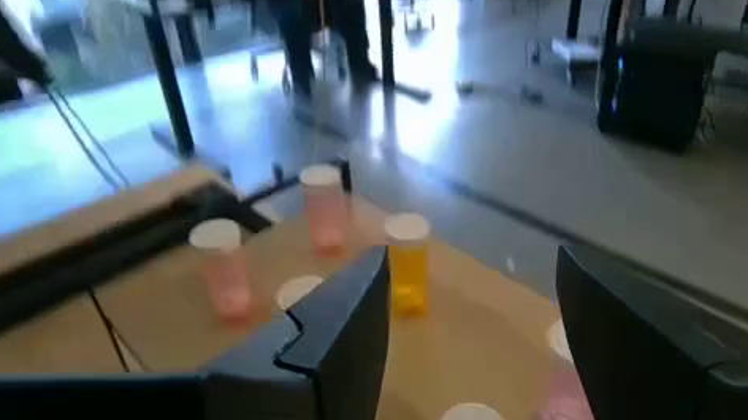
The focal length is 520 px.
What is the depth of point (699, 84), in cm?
238.8
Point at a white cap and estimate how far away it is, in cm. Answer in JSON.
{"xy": [217, 232], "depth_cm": 29.3}
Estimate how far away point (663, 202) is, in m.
2.214
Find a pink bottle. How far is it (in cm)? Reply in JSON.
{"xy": [325, 198], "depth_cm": 34.7}
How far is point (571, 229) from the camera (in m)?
2.029
